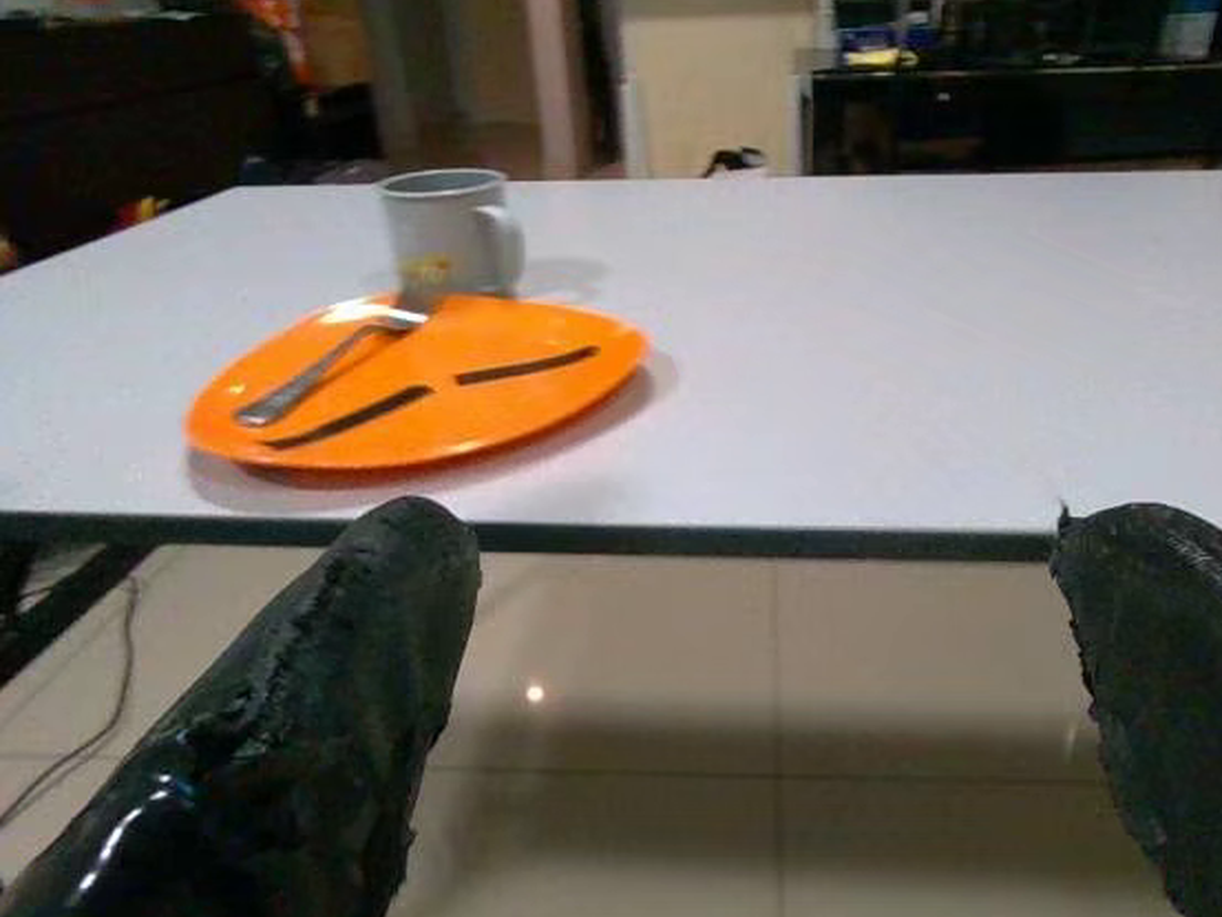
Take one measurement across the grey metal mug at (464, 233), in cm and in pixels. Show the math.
True size: about 7.6 cm
Edge pixels: (392, 246), (516, 224)
Size in pixels = sqrt((516 - 392)^2 + (246 - 224)^2) = 126 px
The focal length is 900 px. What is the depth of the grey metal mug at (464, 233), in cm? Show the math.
Distance = focal length * true size / size in pixels = 900 * 7.6 / 126 = 54.3 cm
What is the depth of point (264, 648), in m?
0.067
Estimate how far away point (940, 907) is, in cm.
88.2
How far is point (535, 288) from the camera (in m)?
0.574
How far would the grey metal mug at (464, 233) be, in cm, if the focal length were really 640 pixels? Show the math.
Distance = focal length * true size / size in pixels = 640 * 7.6 / 126 = 38.6 cm
